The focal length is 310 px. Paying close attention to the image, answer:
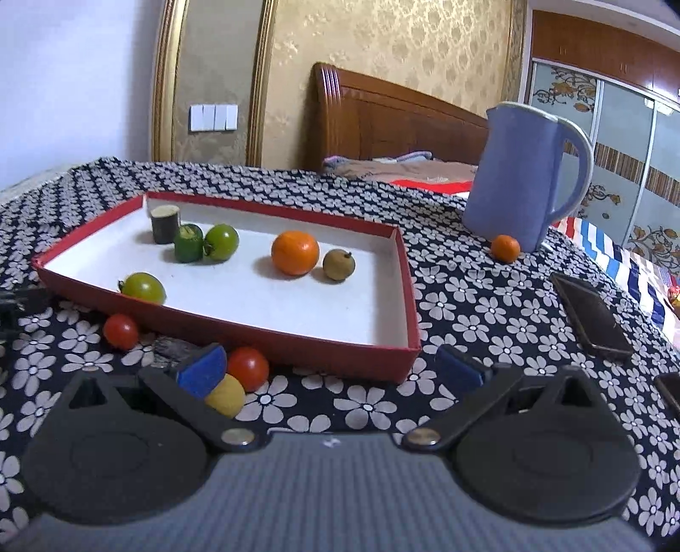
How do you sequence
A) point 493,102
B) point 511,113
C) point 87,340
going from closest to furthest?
point 87,340, point 511,113, point 493,102

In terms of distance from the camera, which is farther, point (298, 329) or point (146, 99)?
point (146, 99)

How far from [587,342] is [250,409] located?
31.1 centimetres

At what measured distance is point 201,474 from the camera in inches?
1.70

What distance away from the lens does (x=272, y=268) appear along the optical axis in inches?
11.52

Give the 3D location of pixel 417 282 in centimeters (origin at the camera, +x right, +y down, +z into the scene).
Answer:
(8.6, 1.3, 30.3)

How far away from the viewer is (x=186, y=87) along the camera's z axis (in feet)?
2.754

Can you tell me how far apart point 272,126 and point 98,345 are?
3.760 ft

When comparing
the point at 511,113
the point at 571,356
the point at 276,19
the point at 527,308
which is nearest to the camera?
the point at 571,356

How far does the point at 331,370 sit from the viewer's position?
0.618 feet

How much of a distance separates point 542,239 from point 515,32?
2815 millimetres

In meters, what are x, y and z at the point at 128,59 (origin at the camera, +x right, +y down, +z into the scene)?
(-0.670, -0.696, 0.718)

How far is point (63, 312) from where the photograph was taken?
0.194 metres

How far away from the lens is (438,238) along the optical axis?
1.415ft

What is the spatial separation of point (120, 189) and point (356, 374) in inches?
20.78

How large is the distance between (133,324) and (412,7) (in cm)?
189.4

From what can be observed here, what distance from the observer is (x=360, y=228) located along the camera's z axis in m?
0.339

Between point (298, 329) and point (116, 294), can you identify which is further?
point (298, 329)

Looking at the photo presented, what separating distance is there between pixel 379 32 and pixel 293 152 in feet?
2.562

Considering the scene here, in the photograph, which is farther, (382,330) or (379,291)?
(379,291)

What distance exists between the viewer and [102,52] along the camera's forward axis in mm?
640

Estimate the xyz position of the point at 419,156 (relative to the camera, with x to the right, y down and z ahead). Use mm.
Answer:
(461, -580, 1526)

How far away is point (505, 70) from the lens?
203.3 cm
